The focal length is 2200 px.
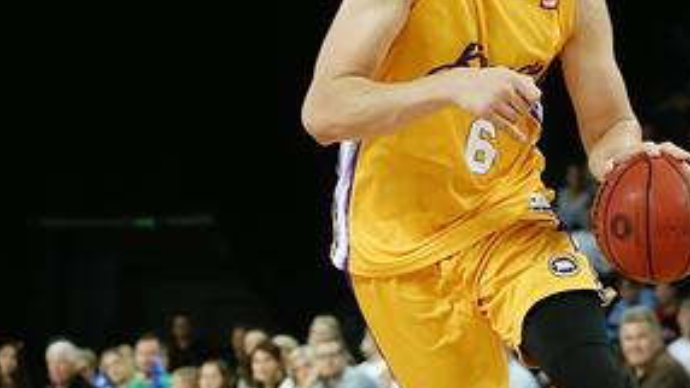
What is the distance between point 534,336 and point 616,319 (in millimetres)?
8745

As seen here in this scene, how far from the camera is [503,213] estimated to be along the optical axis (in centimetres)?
497

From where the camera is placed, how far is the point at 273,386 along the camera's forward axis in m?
13.3

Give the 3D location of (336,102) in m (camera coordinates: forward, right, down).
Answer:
(4.64, -0.02, -0.19)

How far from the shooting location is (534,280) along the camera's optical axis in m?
4.77

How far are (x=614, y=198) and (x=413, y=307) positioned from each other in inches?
23.3

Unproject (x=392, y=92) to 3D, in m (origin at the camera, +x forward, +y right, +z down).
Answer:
(4.56, 0.10, -0.21)

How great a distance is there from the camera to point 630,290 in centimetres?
1338

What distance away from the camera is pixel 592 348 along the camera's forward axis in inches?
180

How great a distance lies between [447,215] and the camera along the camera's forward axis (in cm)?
504

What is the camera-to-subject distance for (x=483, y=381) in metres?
5.05

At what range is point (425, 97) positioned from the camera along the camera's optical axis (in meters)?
4.47

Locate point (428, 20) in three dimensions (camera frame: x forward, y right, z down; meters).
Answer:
(4.94, 0.19, -0.39)

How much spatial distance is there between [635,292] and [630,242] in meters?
8.79

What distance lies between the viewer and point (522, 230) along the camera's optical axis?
16.3ft
